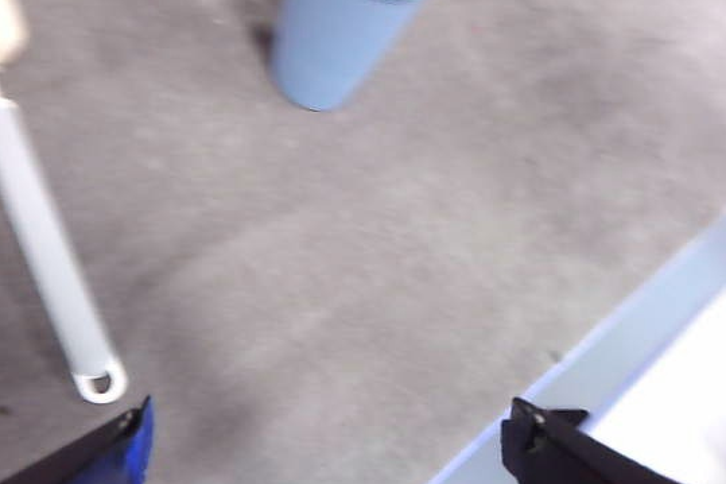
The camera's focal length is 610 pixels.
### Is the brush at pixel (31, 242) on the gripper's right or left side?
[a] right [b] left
b

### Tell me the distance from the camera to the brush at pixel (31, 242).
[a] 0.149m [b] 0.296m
b

